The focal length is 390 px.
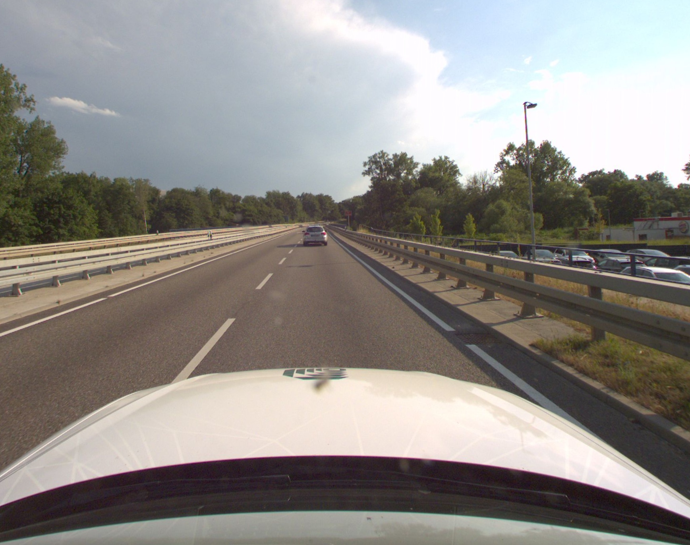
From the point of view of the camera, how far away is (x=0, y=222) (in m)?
55.2

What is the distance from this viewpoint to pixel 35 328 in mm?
6122

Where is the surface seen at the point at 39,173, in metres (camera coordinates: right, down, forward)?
(-57.27, -18.00, 65.63)

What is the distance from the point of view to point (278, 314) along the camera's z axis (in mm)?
7071

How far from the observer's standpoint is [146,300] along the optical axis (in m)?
8.49

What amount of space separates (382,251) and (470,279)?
1190cm

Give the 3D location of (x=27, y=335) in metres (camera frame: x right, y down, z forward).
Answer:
(-4.93, 0.97, 5.71)

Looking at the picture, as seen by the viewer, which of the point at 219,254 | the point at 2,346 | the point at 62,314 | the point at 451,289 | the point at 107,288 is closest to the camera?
the point at 2,346

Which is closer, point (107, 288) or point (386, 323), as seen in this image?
point (386, 323)

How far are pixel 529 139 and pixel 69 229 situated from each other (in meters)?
73.3

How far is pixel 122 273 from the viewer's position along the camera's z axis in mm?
13081

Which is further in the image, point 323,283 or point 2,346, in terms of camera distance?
point 323,283

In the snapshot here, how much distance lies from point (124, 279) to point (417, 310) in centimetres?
917

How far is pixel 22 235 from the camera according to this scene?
5559cm

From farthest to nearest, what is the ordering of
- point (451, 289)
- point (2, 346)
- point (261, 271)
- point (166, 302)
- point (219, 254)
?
1. point (219, 254)
2. point (261, 271)
3. point (451, 289)
4. point (166, 302)
5. point (2, 346)

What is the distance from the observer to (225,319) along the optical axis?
6.77m

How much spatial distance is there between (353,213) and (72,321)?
1869 inches

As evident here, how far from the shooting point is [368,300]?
8.36 metres

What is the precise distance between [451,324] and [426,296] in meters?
2.35

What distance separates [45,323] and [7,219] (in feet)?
216

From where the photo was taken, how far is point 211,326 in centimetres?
634

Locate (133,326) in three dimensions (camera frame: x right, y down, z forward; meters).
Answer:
(-3.51, 0.88, 6.24)

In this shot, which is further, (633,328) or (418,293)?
(418,293)
